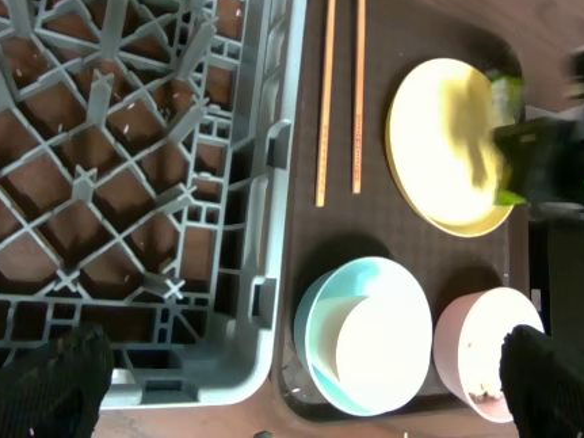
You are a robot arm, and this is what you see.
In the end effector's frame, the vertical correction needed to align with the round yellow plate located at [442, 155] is 95 millimeters down.
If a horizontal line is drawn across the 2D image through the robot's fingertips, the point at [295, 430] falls below it.
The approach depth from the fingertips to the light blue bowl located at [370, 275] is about 215 millimeters.
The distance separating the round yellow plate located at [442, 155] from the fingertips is 406 millimeters.
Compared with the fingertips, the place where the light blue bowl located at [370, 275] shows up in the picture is higher.
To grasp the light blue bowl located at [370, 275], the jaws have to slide right.
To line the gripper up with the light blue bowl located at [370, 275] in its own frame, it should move 56 millimeters right and 140 millimeters down.
